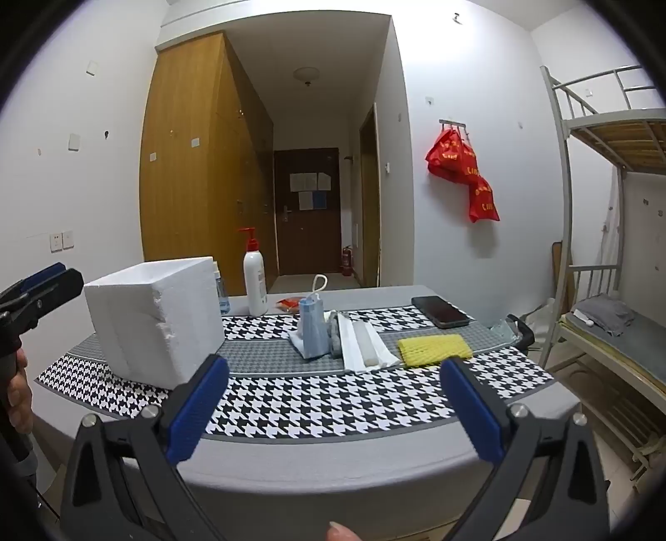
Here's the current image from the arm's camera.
the depth at pixel <443, 132>? Answer: about 4.2 feet
the depth at pixel <442, 141>? Answer: about 4.1 feet
the depth at pixel <153, 348>? Answer: about 0.9 feet
the depth at pixel <256, 135>? Answer: about 8.4 feet
the depth at pixel <423, 89>? Answer: about 4.0 feet
the depth at pixel <363, 256>? Answer: about 10.0 feet
What's the distance to pixel <371, 271> from the camera position? Answer: about 9.9 feet
